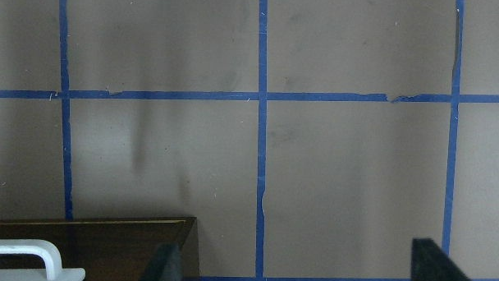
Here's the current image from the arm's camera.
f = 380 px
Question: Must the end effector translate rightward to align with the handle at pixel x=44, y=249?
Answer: nope

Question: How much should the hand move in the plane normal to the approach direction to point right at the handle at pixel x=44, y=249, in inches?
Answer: left by 8.4 inches, down by 3.4 inches

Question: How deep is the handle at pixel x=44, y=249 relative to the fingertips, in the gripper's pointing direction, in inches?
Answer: 6.8 inches

